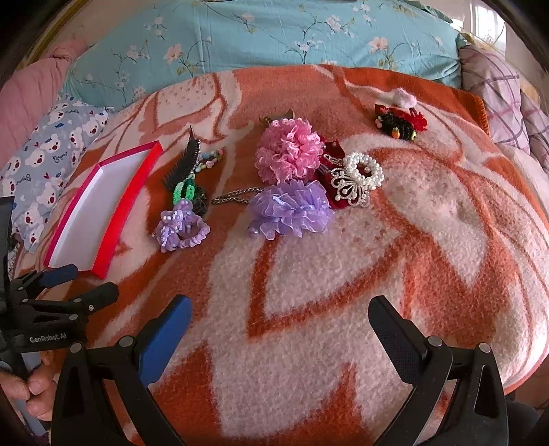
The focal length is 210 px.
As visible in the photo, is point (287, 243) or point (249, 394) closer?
point (249, 394)

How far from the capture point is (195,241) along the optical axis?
20.8 cm

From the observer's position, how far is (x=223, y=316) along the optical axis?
15.5 centimetres

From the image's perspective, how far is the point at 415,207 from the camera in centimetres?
19.3

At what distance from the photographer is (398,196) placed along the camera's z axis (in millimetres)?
213

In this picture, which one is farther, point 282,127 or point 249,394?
point 282,127

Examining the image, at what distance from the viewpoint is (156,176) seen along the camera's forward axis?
323 mm

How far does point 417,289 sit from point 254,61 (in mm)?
620

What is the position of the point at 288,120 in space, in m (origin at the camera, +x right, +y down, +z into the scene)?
(0.012, -0.144, 0.241)

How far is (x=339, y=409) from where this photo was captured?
0.102 meters

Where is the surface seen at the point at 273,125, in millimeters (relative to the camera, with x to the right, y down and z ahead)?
(-6, -142, 248)

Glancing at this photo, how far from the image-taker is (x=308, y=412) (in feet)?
0.343

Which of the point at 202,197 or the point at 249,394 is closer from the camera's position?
the point at 249,394

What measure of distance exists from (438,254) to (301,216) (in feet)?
0.429

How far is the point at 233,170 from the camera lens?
300mm

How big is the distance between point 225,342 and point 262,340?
0.094ft

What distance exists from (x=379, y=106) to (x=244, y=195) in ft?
0.963

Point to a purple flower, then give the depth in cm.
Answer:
[292, 209], 16.1 cm
